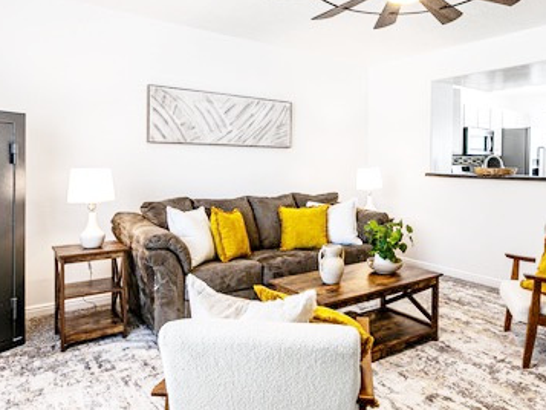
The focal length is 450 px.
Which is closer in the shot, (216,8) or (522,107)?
(216,8)

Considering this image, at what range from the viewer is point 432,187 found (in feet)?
16.1

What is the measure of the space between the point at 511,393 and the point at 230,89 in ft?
11.8

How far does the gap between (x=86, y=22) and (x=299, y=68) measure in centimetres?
217

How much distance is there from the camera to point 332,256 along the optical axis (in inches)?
113

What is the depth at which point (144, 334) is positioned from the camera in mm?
3364

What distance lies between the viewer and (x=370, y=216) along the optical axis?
14.4 feet

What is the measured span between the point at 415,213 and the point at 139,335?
128 inches

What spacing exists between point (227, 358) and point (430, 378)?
169 cm

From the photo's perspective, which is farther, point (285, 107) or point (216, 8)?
point (285, 107)

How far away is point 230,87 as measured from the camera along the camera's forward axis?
4.58m

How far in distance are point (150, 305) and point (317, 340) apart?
2.24 metres

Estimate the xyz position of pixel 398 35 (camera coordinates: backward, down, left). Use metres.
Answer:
(-4.21, -1.65, -1.23)

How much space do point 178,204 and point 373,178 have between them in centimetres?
217

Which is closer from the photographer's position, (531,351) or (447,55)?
(531,351)

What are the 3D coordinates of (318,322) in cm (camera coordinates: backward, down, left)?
(-156, 40, -16)

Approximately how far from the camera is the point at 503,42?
406 cm

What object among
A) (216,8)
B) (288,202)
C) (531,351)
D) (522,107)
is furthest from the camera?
(522,107)

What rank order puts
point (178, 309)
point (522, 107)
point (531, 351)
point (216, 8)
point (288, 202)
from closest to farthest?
point (531, 351) < point (178, 309) < point (216, 8) < point (288, 202) < point (522, 107)

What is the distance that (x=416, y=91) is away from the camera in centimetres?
500

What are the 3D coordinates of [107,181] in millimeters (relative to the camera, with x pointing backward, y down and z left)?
(-3362, -175, 1156)

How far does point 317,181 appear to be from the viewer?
5275 mm

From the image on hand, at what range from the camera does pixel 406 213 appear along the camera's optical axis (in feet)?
17.2
